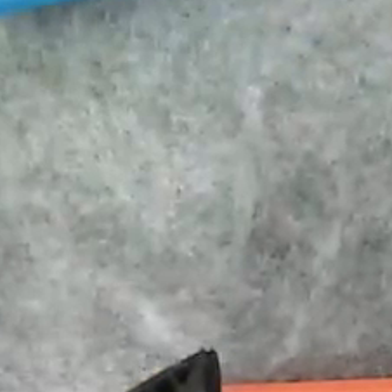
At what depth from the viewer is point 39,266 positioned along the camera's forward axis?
0.14 m

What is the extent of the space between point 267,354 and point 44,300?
0.137 ft

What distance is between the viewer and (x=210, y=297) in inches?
5.58

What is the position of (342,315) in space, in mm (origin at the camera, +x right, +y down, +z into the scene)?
(26, 21, 139)

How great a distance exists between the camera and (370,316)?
0.14 metres

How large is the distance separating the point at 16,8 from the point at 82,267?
1.82 inches

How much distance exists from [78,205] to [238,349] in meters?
0.04

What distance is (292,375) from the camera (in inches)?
5.51

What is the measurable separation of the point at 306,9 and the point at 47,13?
46 millimetres

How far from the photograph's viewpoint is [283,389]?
135 millimetres

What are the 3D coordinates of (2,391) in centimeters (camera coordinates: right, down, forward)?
(-3.5, 3.6, 14.6)

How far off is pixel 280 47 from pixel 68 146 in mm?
42

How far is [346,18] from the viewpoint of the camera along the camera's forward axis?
14.0 cm

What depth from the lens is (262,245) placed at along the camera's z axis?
0.14 metres

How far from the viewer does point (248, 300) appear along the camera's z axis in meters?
0.14

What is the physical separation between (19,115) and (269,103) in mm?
45

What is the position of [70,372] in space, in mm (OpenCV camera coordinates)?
(-23, 32, 145)

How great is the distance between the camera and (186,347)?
0.466ft
